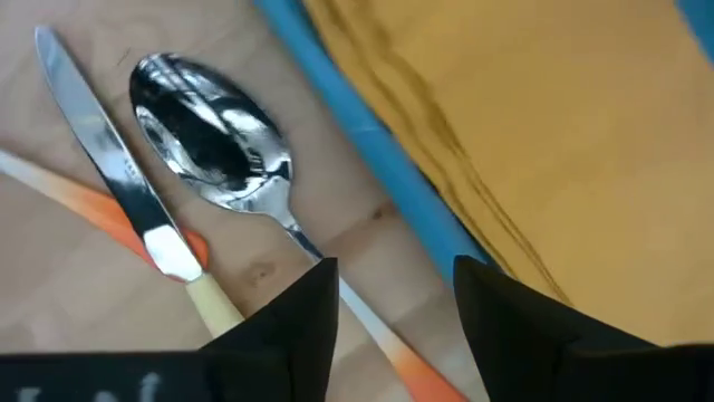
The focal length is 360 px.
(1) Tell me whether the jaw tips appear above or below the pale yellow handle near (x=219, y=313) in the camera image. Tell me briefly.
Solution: In the camera image, the jaw tips are above the pale yellow handle near (x=219, y=313).
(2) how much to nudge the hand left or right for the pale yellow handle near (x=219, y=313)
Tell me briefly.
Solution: That's 3.0 in left.
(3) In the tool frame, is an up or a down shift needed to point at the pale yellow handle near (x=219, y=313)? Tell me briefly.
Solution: It's down in the gripper's frame.
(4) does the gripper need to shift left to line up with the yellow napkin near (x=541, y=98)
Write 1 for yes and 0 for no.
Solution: 0
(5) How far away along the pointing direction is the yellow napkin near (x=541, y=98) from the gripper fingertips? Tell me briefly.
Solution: The yellow napkin near (x=541, y=98) is 2.7 in ahead.
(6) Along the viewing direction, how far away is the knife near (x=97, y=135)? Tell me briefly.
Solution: It's about 5.9 in away.
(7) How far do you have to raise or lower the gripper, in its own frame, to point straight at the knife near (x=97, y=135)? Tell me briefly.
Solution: Move the gripper 1.3 in up.
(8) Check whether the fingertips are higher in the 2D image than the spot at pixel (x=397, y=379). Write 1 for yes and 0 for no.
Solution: 1.
